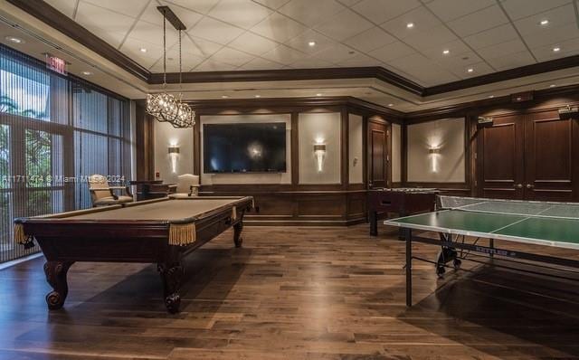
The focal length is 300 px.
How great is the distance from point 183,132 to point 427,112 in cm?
629

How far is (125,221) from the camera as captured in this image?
7.63 feet

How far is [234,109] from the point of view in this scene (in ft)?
22.8

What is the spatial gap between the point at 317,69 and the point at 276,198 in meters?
2.92

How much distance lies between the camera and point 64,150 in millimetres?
5012

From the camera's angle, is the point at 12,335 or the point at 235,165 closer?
the point at 12,335

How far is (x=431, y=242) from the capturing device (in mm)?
2529

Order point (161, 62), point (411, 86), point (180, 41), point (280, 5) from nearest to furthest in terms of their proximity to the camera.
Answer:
point (280, 5)
point (180, 41)
point (161, 62)
point (411, 86)

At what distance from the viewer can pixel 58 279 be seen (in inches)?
104

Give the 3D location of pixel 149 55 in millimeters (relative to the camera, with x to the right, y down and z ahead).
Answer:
(-2438, -2170, 5234)

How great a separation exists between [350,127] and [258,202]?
8.99 ft

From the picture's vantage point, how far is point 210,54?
17.1 ft

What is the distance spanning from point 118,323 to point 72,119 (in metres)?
4.26

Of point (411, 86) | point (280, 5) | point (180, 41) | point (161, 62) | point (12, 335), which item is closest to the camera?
point (12, 335)

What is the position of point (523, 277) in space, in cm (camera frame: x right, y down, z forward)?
(261, 109, 335)

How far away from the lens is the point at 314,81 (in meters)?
6.01

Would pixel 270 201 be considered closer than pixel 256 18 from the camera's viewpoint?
No

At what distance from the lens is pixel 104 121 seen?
20.1ft

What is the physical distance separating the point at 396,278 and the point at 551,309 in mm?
1321

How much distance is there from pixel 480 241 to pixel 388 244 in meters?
1.60

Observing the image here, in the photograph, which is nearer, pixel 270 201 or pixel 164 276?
pixel 164 276

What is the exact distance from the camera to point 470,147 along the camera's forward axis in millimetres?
7434

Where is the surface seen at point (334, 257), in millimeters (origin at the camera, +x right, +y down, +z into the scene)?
(641, 1107, 4297)
